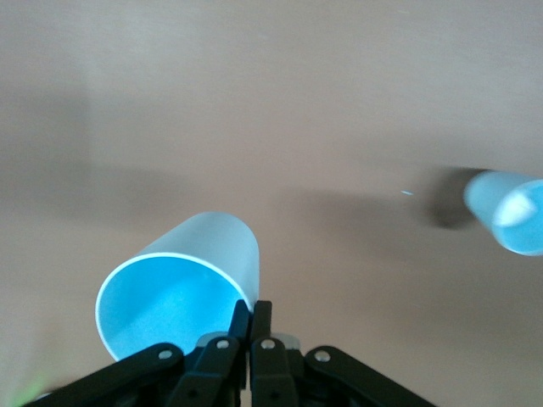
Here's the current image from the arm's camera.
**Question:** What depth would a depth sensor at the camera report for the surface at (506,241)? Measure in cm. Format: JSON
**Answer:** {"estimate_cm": 33.8}

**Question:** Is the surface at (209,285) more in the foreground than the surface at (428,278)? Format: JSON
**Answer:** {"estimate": true}

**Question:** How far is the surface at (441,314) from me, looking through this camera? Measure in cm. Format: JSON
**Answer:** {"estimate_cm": 44.7}

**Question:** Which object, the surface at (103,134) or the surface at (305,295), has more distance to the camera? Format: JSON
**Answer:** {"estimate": "surface at (305,295)"}

